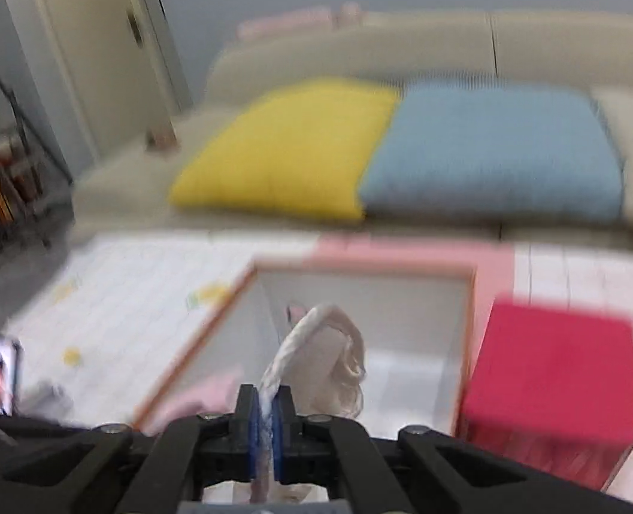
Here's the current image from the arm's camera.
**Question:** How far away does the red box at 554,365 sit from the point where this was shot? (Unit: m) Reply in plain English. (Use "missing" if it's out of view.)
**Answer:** Roughly 0.26 metres.

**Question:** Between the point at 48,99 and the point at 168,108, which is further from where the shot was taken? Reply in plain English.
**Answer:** The point at 168,108 is farther.

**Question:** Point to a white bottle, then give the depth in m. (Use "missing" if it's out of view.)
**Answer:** missing

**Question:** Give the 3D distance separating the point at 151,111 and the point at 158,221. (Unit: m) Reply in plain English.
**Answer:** Around 2.33 metres, point to point.

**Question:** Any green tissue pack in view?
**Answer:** no

